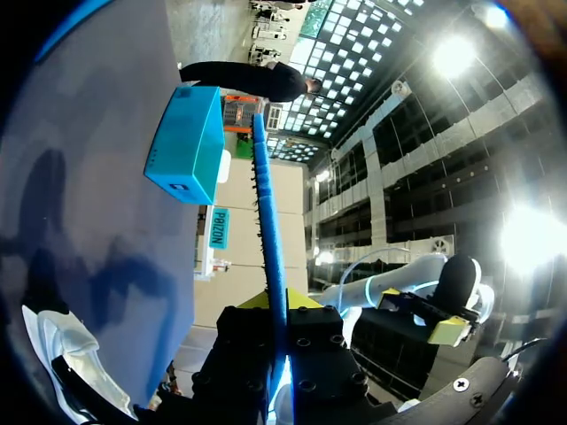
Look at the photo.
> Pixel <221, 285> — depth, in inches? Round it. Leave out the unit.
80
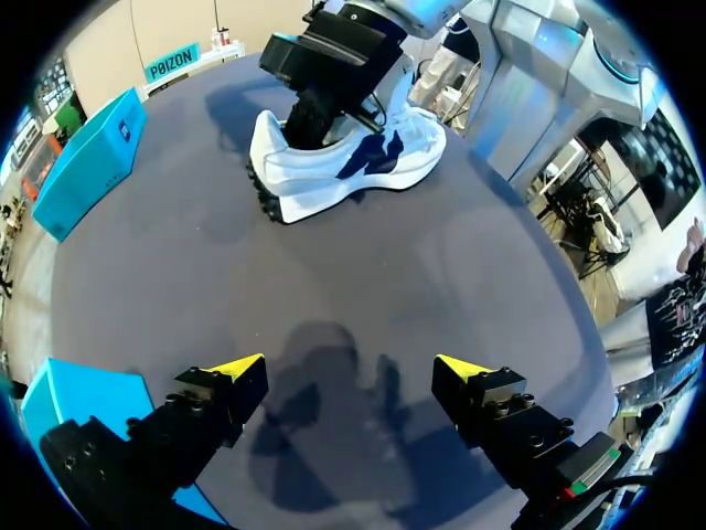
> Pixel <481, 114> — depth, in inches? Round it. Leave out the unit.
22
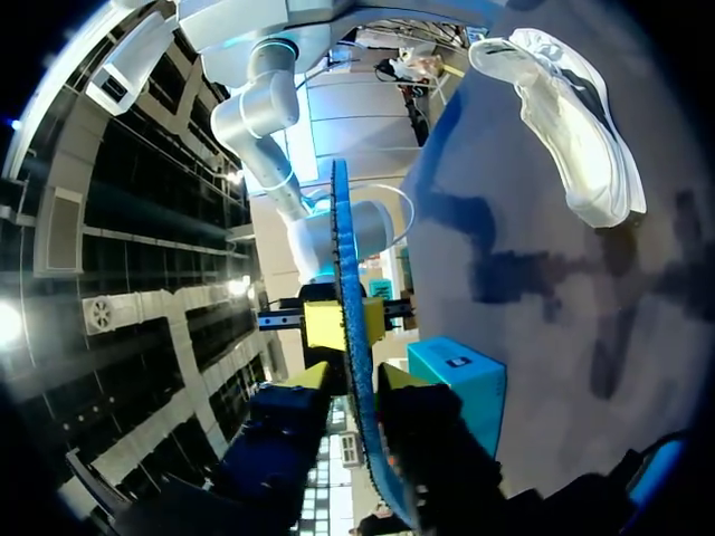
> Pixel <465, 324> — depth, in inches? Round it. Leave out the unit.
23
